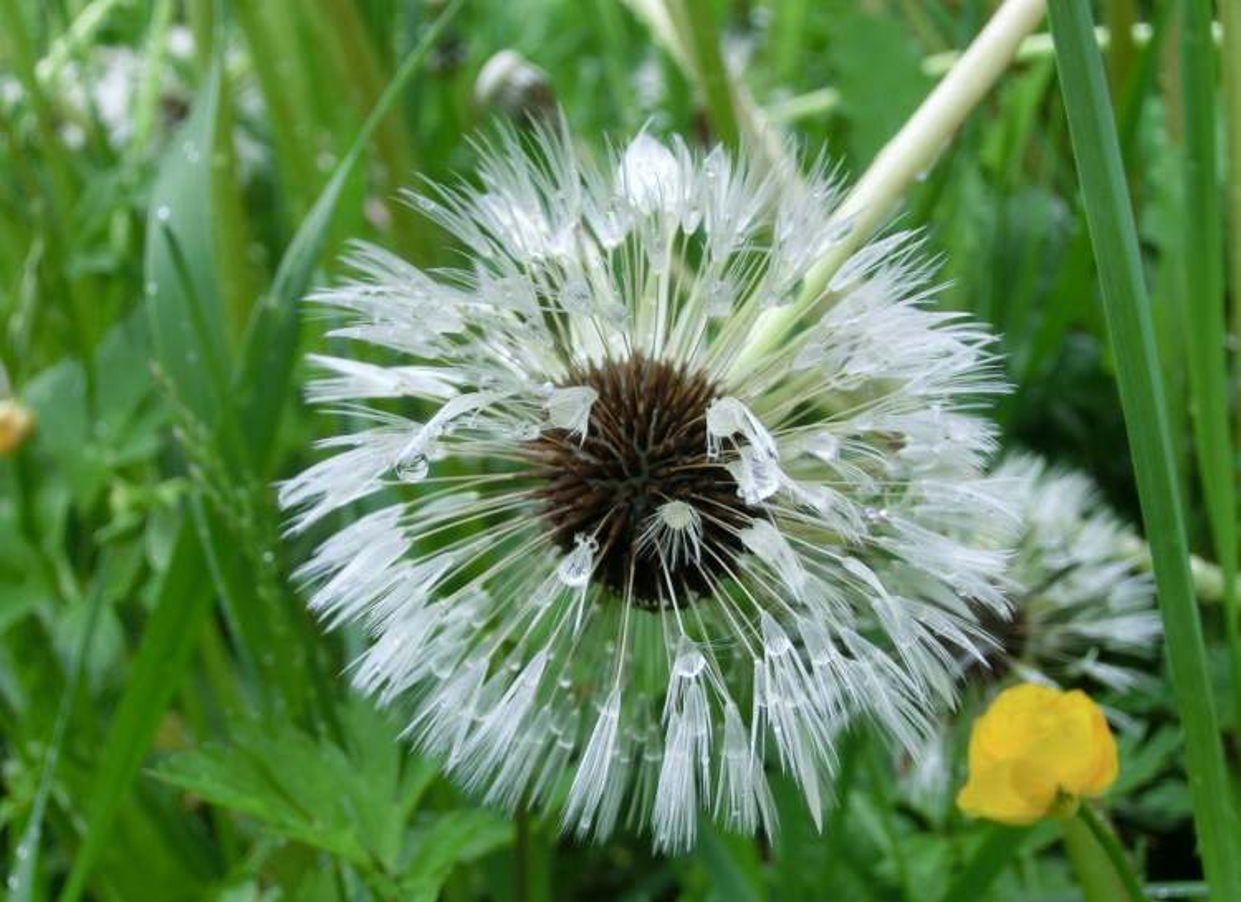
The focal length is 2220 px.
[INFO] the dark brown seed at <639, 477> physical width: 1.6 cm.
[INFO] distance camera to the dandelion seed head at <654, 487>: 14.0 cm.
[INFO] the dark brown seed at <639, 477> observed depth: 14.2 cm.
